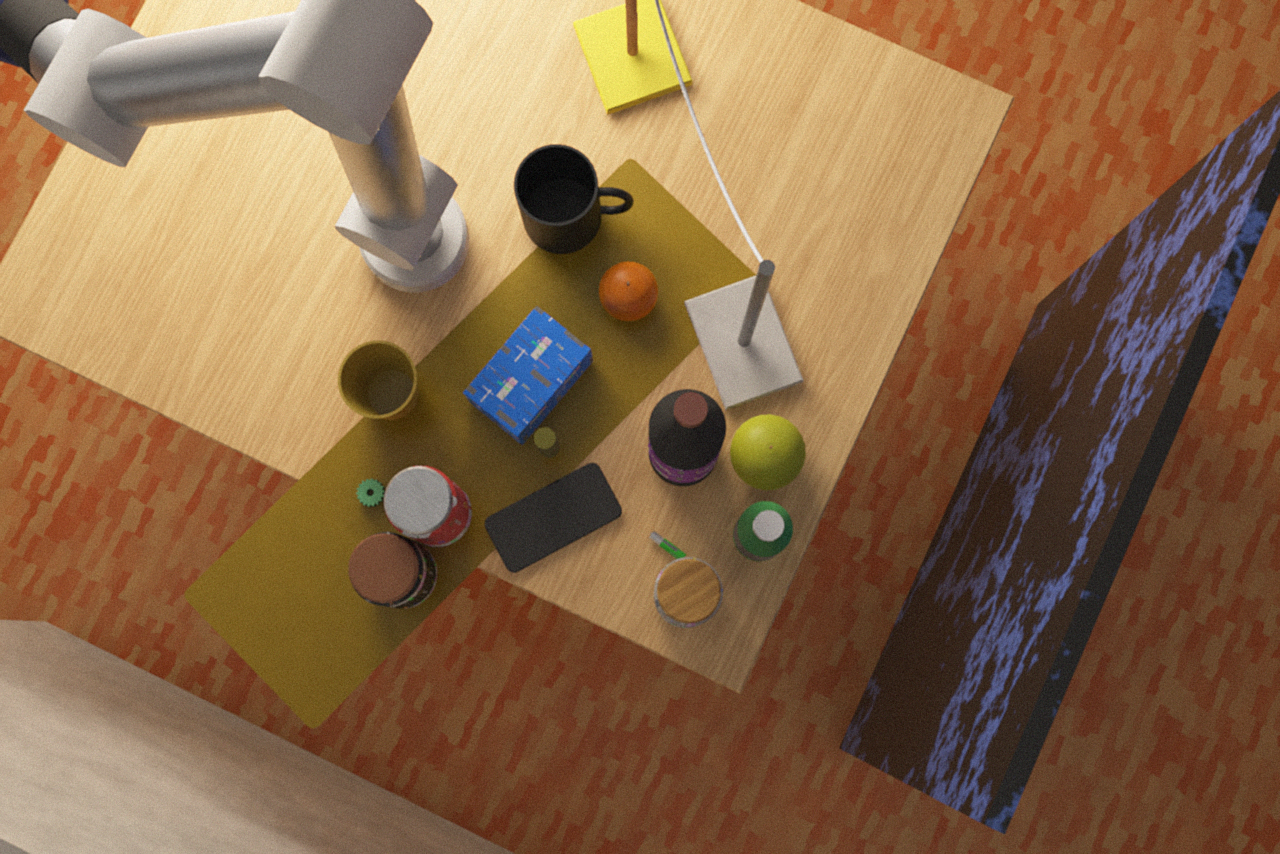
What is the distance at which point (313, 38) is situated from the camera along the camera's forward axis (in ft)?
3.450

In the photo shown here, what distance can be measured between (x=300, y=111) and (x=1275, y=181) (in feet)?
2.854

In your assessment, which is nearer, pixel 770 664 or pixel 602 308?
pixel 602 308

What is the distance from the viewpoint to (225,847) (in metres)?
1.494

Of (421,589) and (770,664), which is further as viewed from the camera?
(770,664)

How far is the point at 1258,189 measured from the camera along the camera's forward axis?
1363mm

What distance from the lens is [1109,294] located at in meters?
1.816

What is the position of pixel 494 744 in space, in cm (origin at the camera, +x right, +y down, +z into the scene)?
(-22.0, 47.9, 225.6)

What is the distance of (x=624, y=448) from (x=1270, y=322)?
1.244 metres

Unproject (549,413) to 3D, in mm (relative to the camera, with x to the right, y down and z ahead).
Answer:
(-100, -15, 1644)

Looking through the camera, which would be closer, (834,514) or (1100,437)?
(1100,437)

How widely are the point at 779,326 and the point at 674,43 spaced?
0.346 metres

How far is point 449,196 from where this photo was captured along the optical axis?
154.1cm

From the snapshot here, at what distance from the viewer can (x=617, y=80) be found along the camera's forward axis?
5.528ft

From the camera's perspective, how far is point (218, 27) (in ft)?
3.795

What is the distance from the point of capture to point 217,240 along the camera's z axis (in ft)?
5.497

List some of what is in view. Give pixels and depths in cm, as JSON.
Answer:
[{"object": "cup", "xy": [378, 380], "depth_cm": 164.6}, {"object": "phone", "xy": [553, 517], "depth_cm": 161.9}]

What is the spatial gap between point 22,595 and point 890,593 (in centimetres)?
133.0
